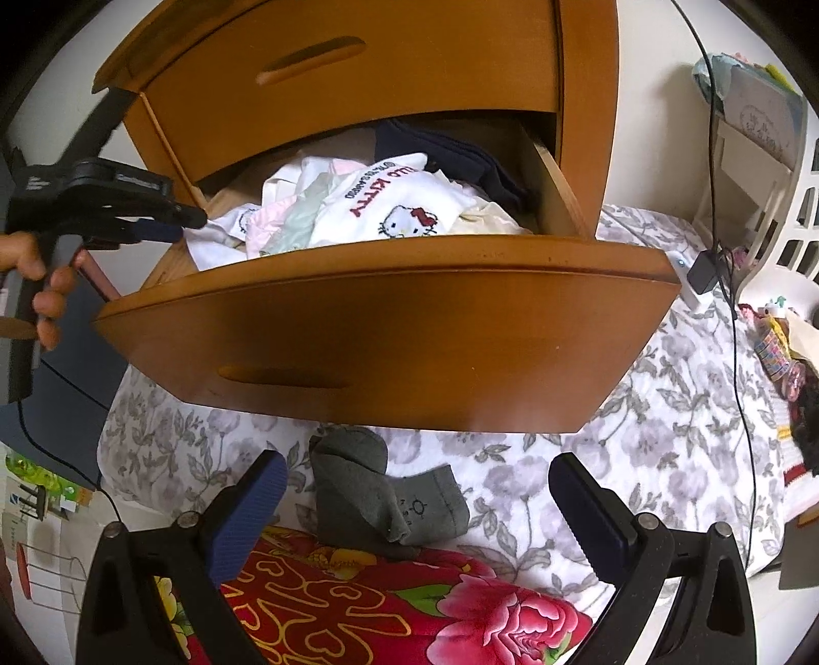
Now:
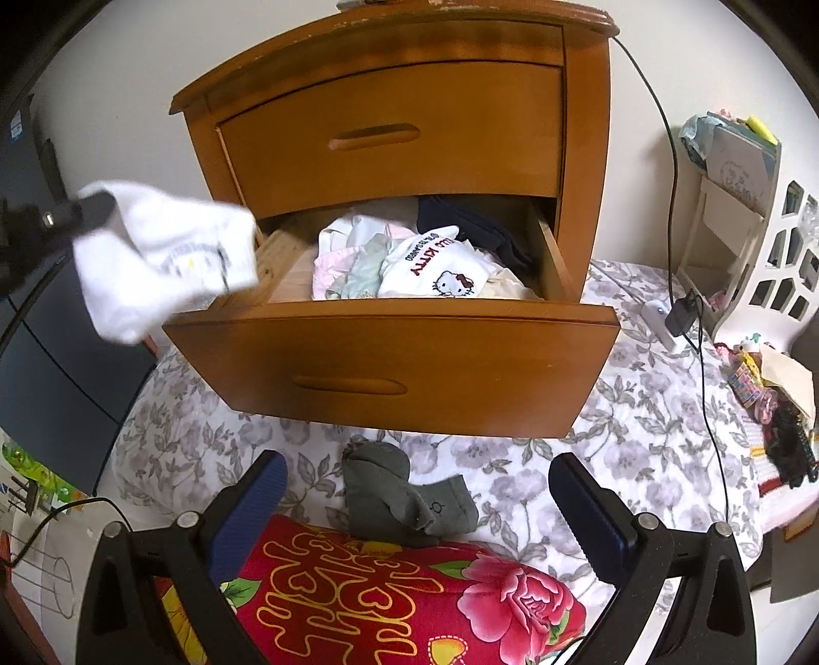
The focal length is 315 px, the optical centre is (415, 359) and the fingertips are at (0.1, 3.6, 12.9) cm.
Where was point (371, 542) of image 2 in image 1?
[342, 550]
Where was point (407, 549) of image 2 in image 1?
[380, 561]
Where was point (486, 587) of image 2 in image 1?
[465, 627]
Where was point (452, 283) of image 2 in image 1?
[405, 222]
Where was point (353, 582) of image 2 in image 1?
[300, 621]
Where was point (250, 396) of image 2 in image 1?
[190, 388]
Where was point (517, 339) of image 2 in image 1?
[517, 298]
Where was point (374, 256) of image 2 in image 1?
[313, 200]
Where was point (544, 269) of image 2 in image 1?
[544, 203]
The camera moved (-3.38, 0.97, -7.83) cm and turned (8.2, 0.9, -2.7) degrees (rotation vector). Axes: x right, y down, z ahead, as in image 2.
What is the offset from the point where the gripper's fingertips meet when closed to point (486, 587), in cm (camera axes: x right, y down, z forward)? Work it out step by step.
Same point in image 1: (465, 627)
Lens distortion: too large to triangulate
Depth ≈ 19.0 cm
Right of the camera ≈ 5.4 cm
Down from the camera ≈ 17.4 cm
From the fingertips = (right, down, depth) − fingertips = (5.4, 17.4, 19.0) − (0.1, 3.6, 12.9) = (5.3, 13.8, 6.1) cm
Between the fingers? no
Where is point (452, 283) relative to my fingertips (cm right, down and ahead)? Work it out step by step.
Same point in image 1: (405, 222)
Lens distortion: small
Corrected for the turn = (405, 222) rotated by (-8.2, -0.9, 2.7) degrees = (406, 272)
Shift in x = 406 − 452 = -46 px
Pixels from centre = 406 − 415 = -9 px
Depth = (focal length × move right − pixels from centre × move ahead) / shift = (315 × (-3.38) − (-9) × (-7.83)) / (-46) = (-1064.7 − 70.47) / (-46) = -1135.17 / (-46) = 24.7 cm
Right of the camera ≈ 3.0 cm
Down from the camera ≈ -6.1 cm
From the fingertips = (right, down, depth) − fingertips = (3.0, -6.1, 24.7) − (0.1, 3.6, 12.9) = (2.9, -9.7, 11.8) cm
Between the fingers? no
